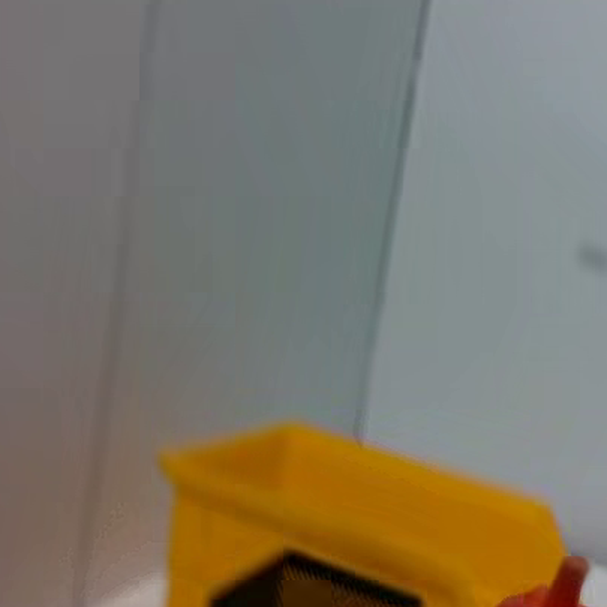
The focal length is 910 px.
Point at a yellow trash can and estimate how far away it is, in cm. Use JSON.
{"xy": [306, 526], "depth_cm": 46.1}
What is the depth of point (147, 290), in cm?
56.6
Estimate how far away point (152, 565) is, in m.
0.63
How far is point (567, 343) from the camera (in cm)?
84.3
